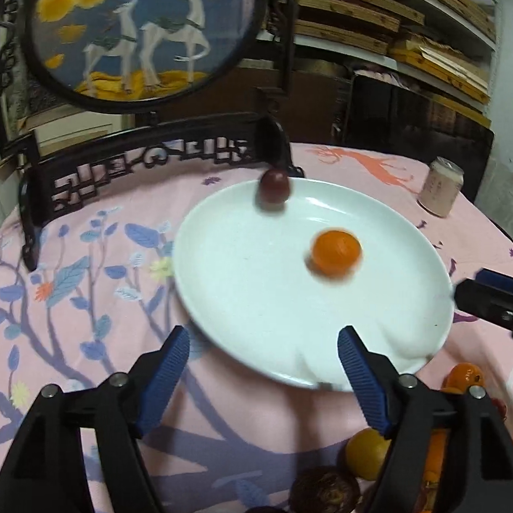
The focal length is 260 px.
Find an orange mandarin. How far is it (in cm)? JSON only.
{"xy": [336, 250], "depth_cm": 20.9}
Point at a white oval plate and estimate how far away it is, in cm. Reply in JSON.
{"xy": [254, 323], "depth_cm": 18.6}
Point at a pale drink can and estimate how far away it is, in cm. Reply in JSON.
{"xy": [441, 188], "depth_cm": 32.9}
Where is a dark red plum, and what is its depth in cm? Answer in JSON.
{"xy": [274, 189], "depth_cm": 26.8}
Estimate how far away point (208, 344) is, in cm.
17.5
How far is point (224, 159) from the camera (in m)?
0.360
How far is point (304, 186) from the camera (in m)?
0.304
